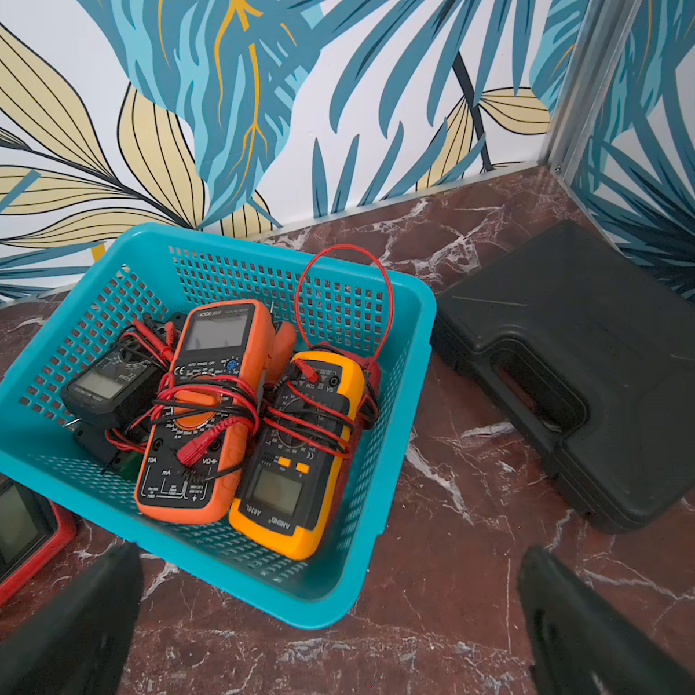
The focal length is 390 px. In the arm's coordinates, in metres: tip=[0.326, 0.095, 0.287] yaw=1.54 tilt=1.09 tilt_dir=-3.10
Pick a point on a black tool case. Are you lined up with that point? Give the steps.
Black tool case: pixel (618, 372)
Where the gripper would land, going straight down: (373, 621)
Offset right in the picture ≈ 0.216 m
Offset up in the picture ≈ 0.159 m
Picture right, in the arm's axes = (cos(yaw), sin(yaw)) = (cos(1.54), sin(1.54)) = (0.031, 1.000)
Picture up, in the arm's axes = (-sin(yaw), cos(yaw)) = (-1.000, 0.031)
Move = offset right · picture right + offset up · picture up = 0.216 · (0.031, 1.000) + 0.159 · (-1.000, 0.031) = (-0.152, 0.221) m
New position = tip + move = (0.326, 0.095) + (-0.152, 0.221) = (0.174, 0.316) m
Length of the move = √((-0.152)² + 0.221²) = 0.268 m
Lined up (within 0.02 m)? 0.268 ≥ 0.02, so no
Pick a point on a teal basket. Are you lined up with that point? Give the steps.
Teal basket: pixel (414, 324)
Where the gripper would land, going straight down: (373, 621)
Offset right in the picture ≈ 0.054 m
Offset up in the picture ≈ 0.199 m
Picture right, in the arm's axes = (cos(yaw), sin(yaw)) = (cos(1.54), sin(1.54)) = (0.031, 1.000)
Picture up, in the arm's axes = (-sin(yaw), cos(yaw)) = (-1.000, 0.031)
Move = offset right · picture right + offset up · picture up = 0.054 · (0.031, 1.000) + 0.199 · (-1.000, 0.031) = (-0.197, 0.060) m
New position = tip + move = (0.326, 0.095) + (-0.197, 0.060) = (0.129, 0.155) m
Length of the move = √((-0.197)² + 0.060²) = 0.206 m
Lined up (within 0.02 m)? 0.206 ≥ 0.02, so no
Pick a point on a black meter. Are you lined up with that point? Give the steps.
Black meter: pixel (108, 386)
Where the gripper would land, going straight down: (373, 621)
Offset right in the picture ≈ -0.228 m
Offset up in the picture ≈ 0.163 m
Picture right, in the arm's axes = (cos(yaw), sin(yaw)) = (cos(1.54), sin(1.54)) = (0.031, 1.000)
Picture up, in the arm's axes = (-sin(yaw), cos(yaw)) = (-1.000, 0.031)
Move = offset right · picture right + offset up · picture up = -0.228 · (0.031, 1.000) + 0.163 · (-1.000, 0.031) = (-0.170, -0.223) m
New position = tip + move = (0.326, 0.095) + (-0.170, -0.223) = (0.156, -0.128) m
Length of the move = √((-0.170)² + (-0.223)²) = 0.280 m
Lined up (within 0.02 m)? 0.280 ≥ 0.02, so no
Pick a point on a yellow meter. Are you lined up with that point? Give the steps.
Yellow meter: pixel (300, 475)
Where the gripper would land, going straight down: (373, 621)
Offset right in the picture ≈ -0.043 m
Offset up in the picture ≈ 0.078 m
Picture right, in the arm's axes = (cos(yaw), sin(yaw)) = (cos(1.54), sin(1.54)) = (0.031, 1.000)
Picture up, in the arm's axes = (-sin(yaw), cos(yaw)) = (-1.000, 0.031)
Move = offset right · picture right + offset up · picture up = -0.043 · (0.031, 1.000) + 0.078 · (-1.000, 0.031) = (-0.079, -0.041) m
New position = tip + move = (0.326, 0.095) + (-0.079, -0.041) = (0.247, 0.054) m
Length of the move = √((-0.079)² + (-0.041)²) = 0.089 m
Lined up (within 0.02 m)? 0.089 ≥ 0.02, so no
